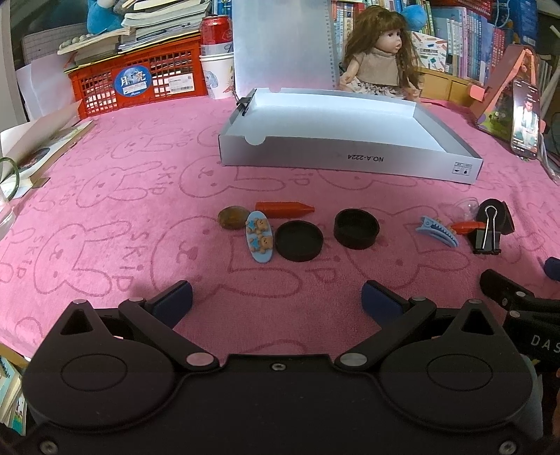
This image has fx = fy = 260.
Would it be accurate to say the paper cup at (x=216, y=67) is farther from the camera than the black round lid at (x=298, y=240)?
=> yes
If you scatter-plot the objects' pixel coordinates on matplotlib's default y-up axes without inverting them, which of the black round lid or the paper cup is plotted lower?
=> the paper cup
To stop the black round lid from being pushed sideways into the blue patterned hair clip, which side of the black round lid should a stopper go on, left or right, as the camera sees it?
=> right
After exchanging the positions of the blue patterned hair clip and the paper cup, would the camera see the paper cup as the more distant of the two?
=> no
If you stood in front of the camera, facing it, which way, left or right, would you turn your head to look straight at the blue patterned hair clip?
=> left
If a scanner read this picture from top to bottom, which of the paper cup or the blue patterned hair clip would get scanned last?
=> the blue patterned hair clip
